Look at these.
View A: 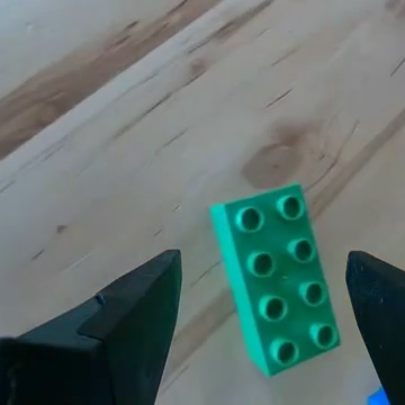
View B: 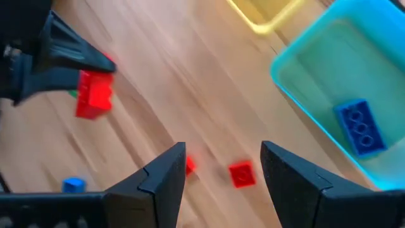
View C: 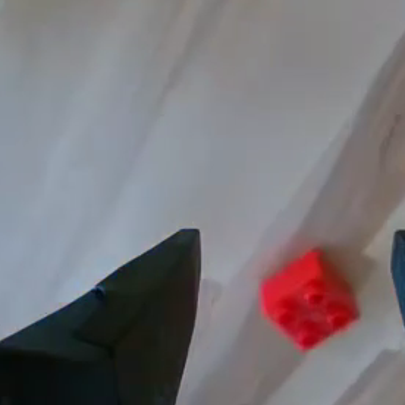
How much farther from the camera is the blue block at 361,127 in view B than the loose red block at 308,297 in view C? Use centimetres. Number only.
5.0
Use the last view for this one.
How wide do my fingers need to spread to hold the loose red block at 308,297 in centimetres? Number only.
3.8
